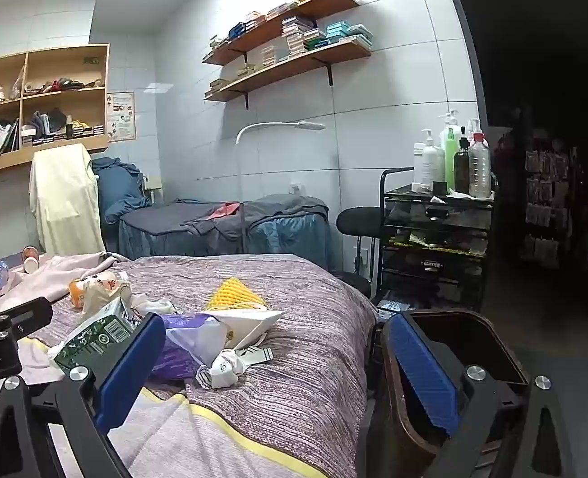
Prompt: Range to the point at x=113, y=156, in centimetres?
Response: Approximately 244.0 cm

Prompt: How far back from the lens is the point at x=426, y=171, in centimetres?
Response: Approximately 80.9 cm

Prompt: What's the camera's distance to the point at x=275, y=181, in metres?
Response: Approximately 1.727 m

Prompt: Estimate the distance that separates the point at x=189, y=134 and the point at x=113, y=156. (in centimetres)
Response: Approximately 97.9 cm

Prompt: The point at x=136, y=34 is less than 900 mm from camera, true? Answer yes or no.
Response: No

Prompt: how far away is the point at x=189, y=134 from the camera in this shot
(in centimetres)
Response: Approximately 231.9 cm

